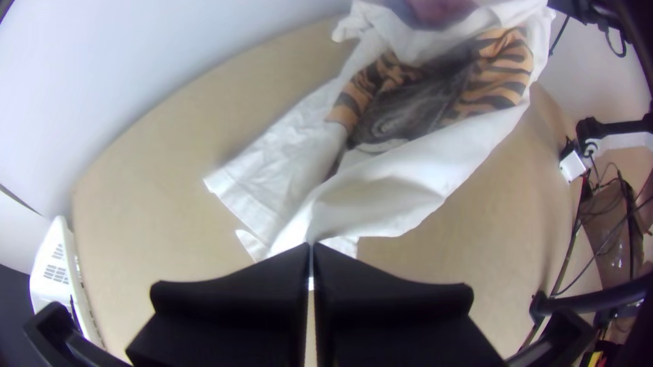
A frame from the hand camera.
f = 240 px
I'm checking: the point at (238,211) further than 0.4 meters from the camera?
no
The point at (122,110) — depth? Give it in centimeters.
Depth: 48.8 centimeters.
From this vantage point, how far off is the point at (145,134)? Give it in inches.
The camera is 14.5 inches from the point at (145,134).
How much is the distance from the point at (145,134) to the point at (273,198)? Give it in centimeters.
Roughly 32.5 centimeters in a straight line.
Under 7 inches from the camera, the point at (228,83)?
no
